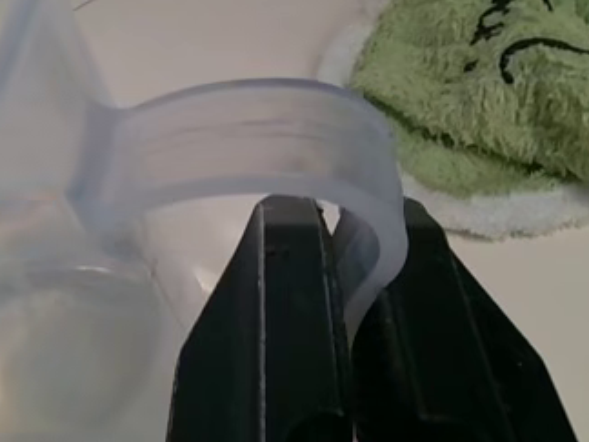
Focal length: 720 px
range to the spot at <539, 137>: 166mm
the spot at <344, 204> depth: 78mm
farther of the spot at <306, 50> and the spot at <433, 368>: the spot at <306, 50>
the spot at <433, 310> camera depth: 70mm
camera depth of the spot at <366, 26>: 224mm
measured depth of the spot at <522, 4>: 190mm
point-to-point distance the spot at <539, 137>–the spot at <433, 368>: 114mm
